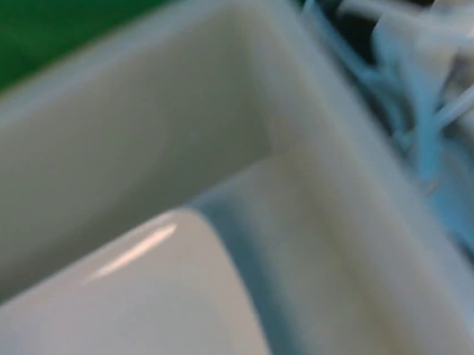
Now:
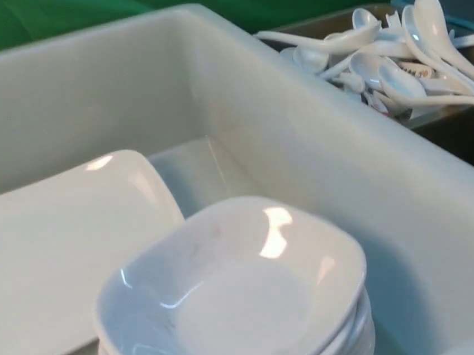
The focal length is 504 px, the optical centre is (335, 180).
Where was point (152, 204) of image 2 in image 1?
[224, 287]
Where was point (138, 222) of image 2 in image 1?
[212, 320]
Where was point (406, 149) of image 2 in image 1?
out of view
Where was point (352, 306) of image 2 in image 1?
out of view
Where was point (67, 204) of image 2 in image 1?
[122, 279]
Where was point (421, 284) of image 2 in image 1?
out of view
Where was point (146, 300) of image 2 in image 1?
out of view
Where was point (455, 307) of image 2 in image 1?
out of view
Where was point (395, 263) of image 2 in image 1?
out of view
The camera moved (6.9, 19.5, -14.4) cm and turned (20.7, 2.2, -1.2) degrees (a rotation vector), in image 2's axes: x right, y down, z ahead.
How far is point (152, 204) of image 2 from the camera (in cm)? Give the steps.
Match in image 1: (224, 287)
Lens distortion: small
With the camera's turn undone = (224, 287) rotated by (-20.7, -2.2, 1.2) degrees = (179, 503)
Disparity in y = 503 - 204 = 299 px
Pixels from centre = 503 - 180 = 323 px
Depth = (focal length * move down - pixels from centre * move ahead) / disparity = (504 * 19.5 - 323 * (-14.4)) / 299 = (9828 - (-4651.2)) / 299 = 14479.2 / 299 = 48.4 cm
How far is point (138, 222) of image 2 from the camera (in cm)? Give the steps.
Match in image 1: (212, 320)
Lens distortion: small
With the camera's turn undone = (212, 320) rotated by (-20.7, -2.2, 1.2) degrees = (159, 549)
Disparity in y = 549 - 222 = 327 px
Pixels from centre = 549 - 180 = 369 px
Depth = (focal length * move down - pixels from centre * move ahead) / disparity = (504 * 19.5 - 369 * (-14.4)) / 327 = (9828 - (-5313.6)) / 327 = 15141.6 / 327 = 46.3 cm
